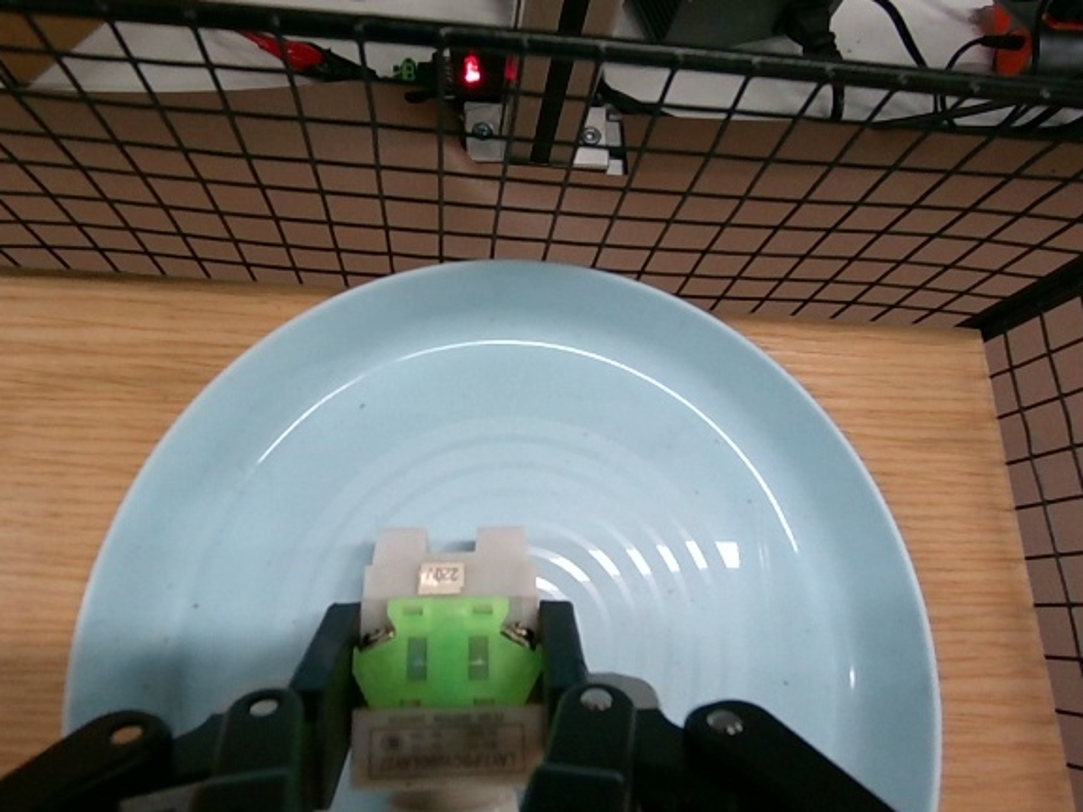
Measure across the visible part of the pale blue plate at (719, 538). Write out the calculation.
Real size ≈ 17.9 cm
Edges: (137, 478), (904, 556)
Apparent size = sqrt((904 - 137)^2 + (556 - 478)^2) = 771 px
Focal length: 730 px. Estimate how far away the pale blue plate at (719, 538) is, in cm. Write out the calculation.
Depth = focal length * real size / apparent size = 730 * 17.9 / 771 = 16.9 cm
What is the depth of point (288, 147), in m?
0.39
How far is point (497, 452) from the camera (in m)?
0.19
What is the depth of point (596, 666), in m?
0.17
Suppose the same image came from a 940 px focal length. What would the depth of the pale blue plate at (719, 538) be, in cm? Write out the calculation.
Depth = focal length * real size / apparent size = 940 * 17.9 / 771 = 21.8 cm
